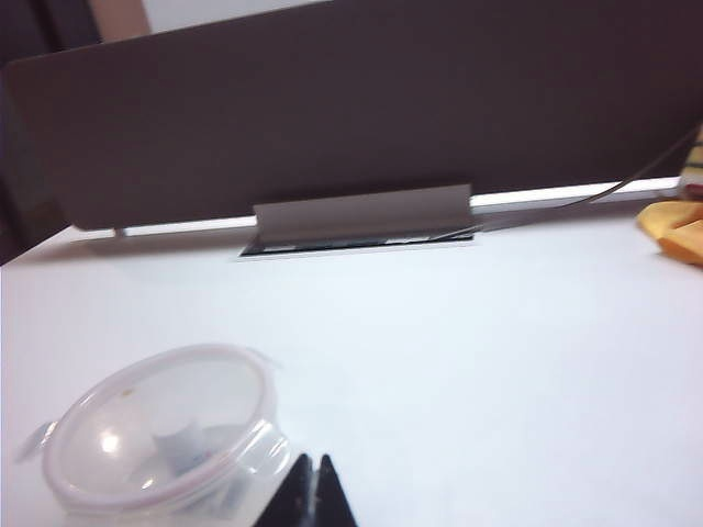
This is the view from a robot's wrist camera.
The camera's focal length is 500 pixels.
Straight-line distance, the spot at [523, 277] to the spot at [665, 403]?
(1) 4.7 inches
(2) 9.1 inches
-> 2
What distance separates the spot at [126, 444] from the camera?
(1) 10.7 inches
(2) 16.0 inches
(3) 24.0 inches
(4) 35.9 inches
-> 2
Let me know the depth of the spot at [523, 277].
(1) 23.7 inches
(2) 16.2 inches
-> 1
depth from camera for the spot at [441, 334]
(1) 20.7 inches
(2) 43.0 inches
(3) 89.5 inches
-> 1
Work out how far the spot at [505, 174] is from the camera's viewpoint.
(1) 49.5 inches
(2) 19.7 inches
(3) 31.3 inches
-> 3
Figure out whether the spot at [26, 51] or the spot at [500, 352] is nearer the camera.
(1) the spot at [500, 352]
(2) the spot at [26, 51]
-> 1
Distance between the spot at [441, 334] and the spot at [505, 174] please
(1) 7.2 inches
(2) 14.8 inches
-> 2
